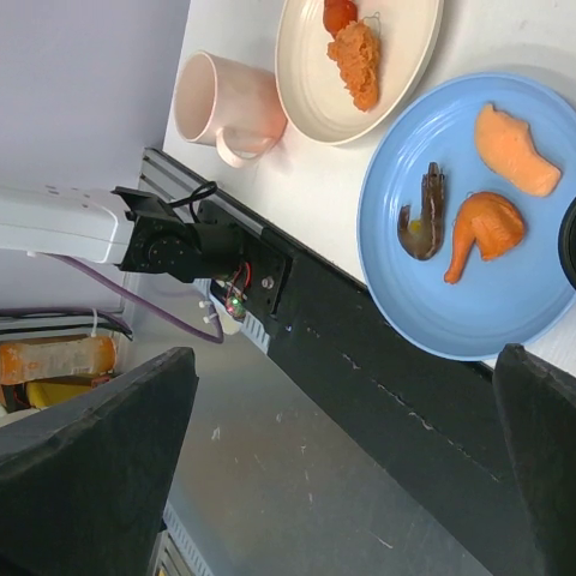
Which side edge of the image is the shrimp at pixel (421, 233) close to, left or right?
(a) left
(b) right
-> b
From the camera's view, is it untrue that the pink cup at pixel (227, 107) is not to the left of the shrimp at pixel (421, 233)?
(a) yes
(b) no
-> a
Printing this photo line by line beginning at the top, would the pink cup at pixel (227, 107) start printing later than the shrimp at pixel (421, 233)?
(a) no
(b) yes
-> a
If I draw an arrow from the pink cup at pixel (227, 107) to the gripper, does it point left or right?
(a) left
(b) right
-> b
